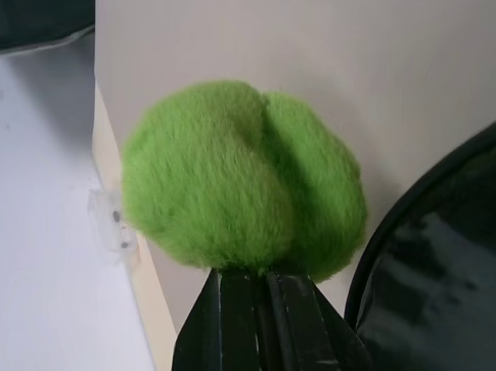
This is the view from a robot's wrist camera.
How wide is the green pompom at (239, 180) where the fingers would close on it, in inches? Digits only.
2.3
